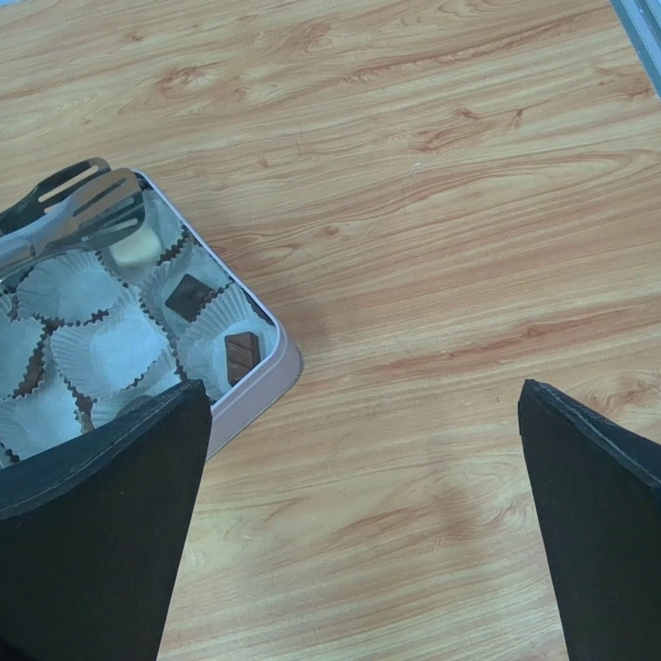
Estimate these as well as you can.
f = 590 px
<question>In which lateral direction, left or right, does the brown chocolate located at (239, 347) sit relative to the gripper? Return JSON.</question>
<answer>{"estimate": "left"}</answer>
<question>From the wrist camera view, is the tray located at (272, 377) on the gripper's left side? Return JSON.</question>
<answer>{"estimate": true}</answer>
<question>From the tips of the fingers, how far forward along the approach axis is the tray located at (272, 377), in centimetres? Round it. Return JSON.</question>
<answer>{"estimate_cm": 13}</answer>
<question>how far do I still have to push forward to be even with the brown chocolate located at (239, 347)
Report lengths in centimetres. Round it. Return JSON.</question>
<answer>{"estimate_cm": 16}</answer>
